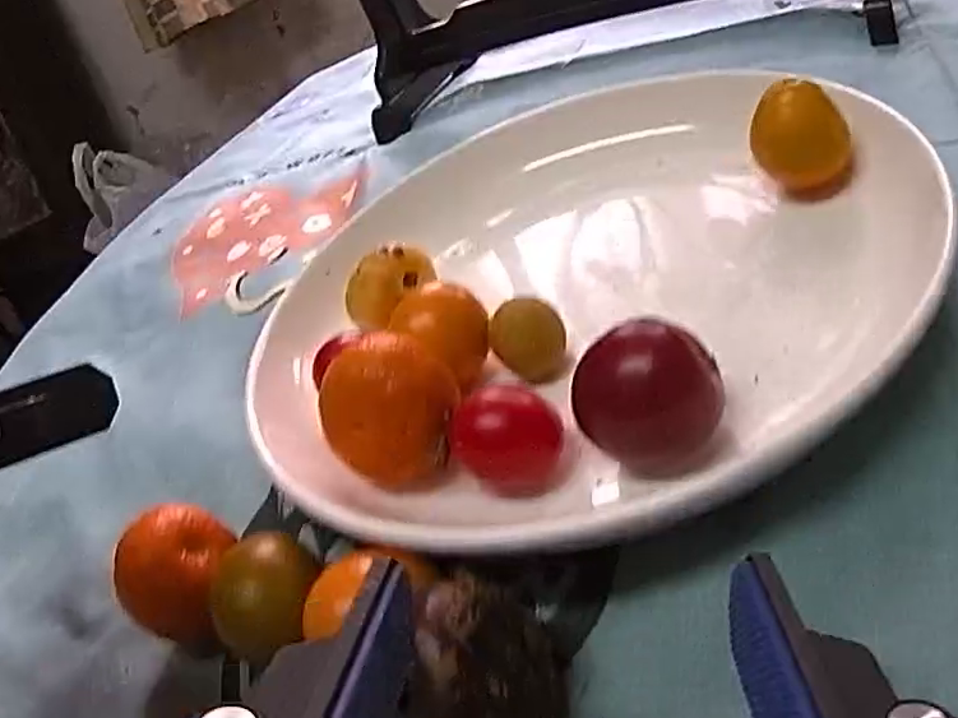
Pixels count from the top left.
### Sweeping the gripper from the image's left edge toward its right edge, which object does it meet first, the dark red plum or the small orange fruit at x=799, y=135?
the dark red plum

### Suppose something hits the small orange fruit at x=799, y=135 on the side next to the dark red plum. Does the small orange fruit at x=799, y=135 move right or left in the image?
right

### With y growing downward, would a filter keeping objects whose y is smaller than the y of the dark red plum keep the small orange fruit at x=799, y=135?
yes

### Suppose the image is a map with north at the bottom. Is the small orange fruit at x=799, y=135 north of the dark red plum?
no

